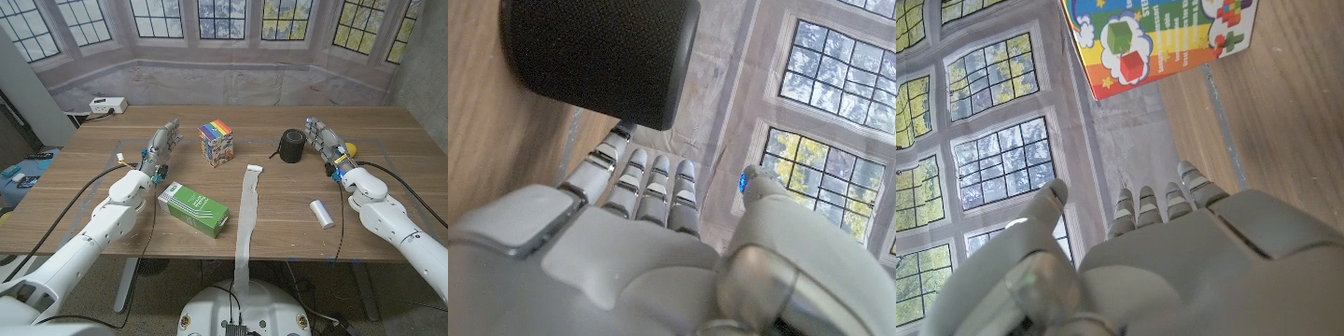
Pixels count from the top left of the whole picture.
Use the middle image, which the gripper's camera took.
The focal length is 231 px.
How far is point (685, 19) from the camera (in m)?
0.122
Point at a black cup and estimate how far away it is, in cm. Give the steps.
Location: (601, 42)
Opposite edges: (499, 15), (687, 64)
Apparent span = √((687 - 499)² + (64 - 15)²) = 194 px
Actual span ≈ 10.2 cm
Depth = focal length · actual span / apparent span = 231 · 10.2 / 194 = 12.1 cm
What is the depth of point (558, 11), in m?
0.124
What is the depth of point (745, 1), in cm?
50.8
